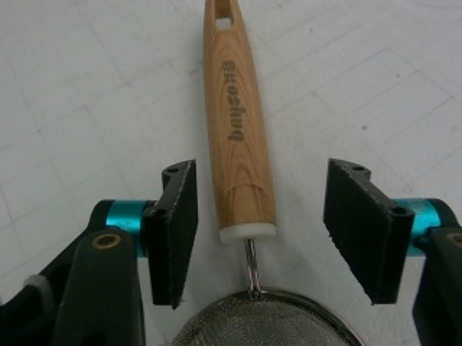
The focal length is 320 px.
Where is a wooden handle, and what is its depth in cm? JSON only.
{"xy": [237, 133], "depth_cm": 11.7}
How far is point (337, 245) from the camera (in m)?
0.088
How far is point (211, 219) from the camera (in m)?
0.124
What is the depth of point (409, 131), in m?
0.135
